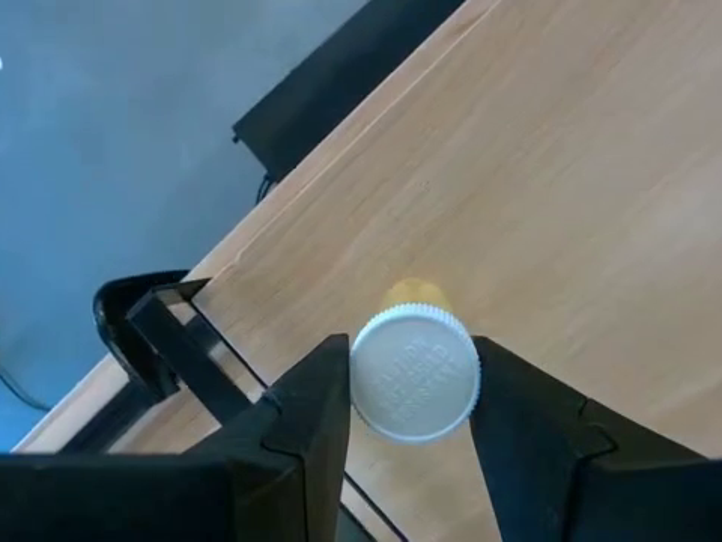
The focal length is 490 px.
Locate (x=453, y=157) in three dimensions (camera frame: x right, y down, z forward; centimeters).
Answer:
(2.9, -3.6, 15.3)

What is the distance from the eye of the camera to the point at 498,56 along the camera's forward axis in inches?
5.89

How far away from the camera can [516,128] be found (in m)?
0.150

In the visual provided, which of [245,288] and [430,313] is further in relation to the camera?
[245,288]

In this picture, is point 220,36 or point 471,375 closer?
point 471,375

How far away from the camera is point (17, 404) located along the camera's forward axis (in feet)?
4.141

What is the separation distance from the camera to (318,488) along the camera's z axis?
67 mm

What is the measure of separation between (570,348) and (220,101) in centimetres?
114.1

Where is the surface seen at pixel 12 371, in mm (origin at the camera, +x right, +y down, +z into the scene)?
(-917, 264, 1289)

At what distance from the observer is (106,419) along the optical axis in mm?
321

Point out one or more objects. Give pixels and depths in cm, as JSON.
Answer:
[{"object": "medicine bottle", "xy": [412, 374], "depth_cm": 9.5}]

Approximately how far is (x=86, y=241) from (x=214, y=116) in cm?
45.8

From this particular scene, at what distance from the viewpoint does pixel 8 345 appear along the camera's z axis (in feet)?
4.230

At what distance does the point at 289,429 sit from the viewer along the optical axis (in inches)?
2.54

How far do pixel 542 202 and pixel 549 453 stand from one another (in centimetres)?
10.0

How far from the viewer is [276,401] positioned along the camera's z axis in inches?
2.88

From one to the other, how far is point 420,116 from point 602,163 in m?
0.058

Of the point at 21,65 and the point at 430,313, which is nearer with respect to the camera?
the point at 430,313
